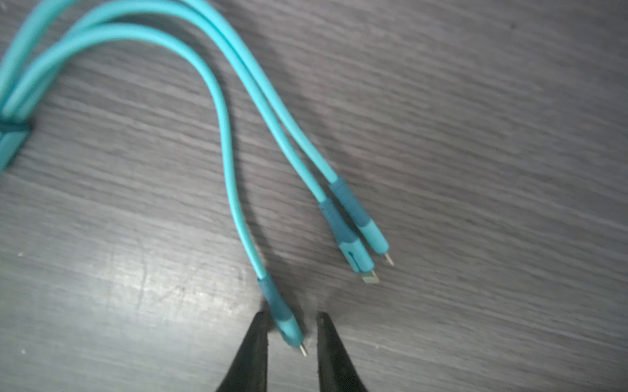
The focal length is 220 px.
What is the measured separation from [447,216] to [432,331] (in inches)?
2.02

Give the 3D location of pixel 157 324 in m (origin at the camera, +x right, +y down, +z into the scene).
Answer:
(-0.065, 0.053, 0.098)

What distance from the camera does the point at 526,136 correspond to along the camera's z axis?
83 mm

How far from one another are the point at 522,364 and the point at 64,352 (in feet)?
0.703

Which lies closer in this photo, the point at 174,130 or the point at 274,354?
the point at 174,130

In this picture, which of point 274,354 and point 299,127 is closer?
point 299,127

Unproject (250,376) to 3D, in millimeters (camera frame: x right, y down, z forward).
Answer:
(-15, 47, 63)

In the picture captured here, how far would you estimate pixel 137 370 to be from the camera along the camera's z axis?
104mm

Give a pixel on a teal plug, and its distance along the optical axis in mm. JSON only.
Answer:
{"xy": [288, 327], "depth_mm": 87}

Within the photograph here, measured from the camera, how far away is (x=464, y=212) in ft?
0.292

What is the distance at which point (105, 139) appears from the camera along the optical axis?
8.0 cm

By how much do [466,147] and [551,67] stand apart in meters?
0.037

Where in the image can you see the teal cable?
(222, 111)

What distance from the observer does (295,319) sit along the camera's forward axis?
9.0 centimetres

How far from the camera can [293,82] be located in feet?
0.254

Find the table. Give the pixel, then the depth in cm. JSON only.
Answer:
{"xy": [475, 170], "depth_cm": 8.6}

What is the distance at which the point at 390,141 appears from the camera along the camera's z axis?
0.083 m

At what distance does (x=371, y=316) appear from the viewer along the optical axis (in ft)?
0.324

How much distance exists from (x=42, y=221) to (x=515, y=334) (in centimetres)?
20.7

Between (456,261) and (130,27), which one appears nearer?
(130,27)
